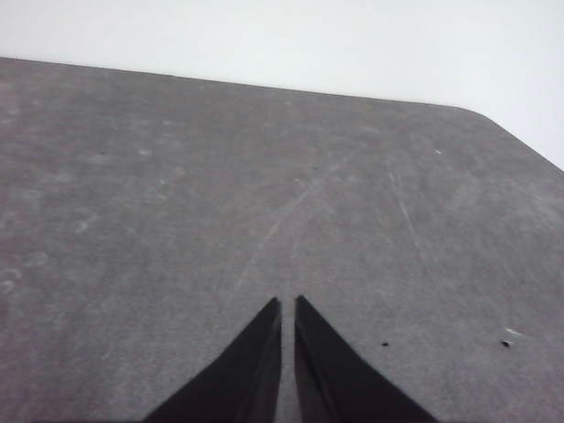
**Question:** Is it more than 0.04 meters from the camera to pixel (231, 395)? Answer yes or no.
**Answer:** Yes.

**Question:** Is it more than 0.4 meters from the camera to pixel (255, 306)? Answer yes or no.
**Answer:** No.

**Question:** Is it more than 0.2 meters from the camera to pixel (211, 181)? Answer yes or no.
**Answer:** Yes.

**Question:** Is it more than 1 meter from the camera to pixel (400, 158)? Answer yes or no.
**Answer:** No.

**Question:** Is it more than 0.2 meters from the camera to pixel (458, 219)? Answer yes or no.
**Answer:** Yes.

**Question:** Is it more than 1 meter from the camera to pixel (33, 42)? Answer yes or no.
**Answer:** No.

